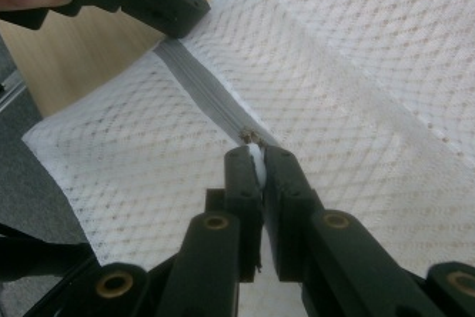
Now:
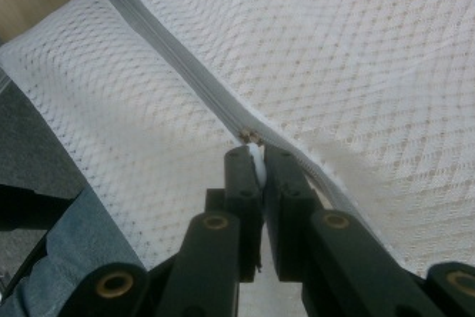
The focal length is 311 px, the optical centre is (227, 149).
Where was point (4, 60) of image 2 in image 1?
[35, 142]
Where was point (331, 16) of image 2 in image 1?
[474, 153]
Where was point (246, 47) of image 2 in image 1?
[349, 172]
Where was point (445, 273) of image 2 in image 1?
on the gripper
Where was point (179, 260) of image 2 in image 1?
on the gripper
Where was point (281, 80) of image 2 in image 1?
[396, 228]
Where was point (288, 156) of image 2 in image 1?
on the gripper
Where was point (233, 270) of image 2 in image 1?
on the gripper
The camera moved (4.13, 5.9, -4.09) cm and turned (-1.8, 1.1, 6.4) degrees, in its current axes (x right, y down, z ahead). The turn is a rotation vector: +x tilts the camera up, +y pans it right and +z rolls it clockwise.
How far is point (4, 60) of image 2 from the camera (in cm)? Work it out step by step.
Match in image 1: (35, 142)
Lens distortion: small
Corrected for the turn = (35, 142) rotated by (1.8, -1.1, -6.4) degrees = (27, 154)
Disparity in y = 154 - 60 = 94 px
Pixels from centre = 154 - 149 = 5 px
Depth = (focal length * move down - pixels from centre * move ahead) / disparity = (311 * 5.9 - 5 * (-4.09)) / 94 = (1834.9 - (-20.45)) / 94 = 1855.35 / 94 = 19.7 cm
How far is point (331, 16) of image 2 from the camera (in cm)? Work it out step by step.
Match in image 1: (474, 153)
Lens distortion: small
Corrected for the turn = (474, 153) rotated by (1.8, -1.1, -6.4) degrees = (463, 116)
Disparity in x = 463 - 331 = 132 px
Pixels from centre = 463 - 227 = 236 px
Depth = (focal length * move right - pixels from centre * move ahead) / disparity = (311 * 4.13 - 236 * (-4.09)) / 132 = (1284.43 - (-965.24)) / 132 = 2249.67 / 132 = 17.0 cm
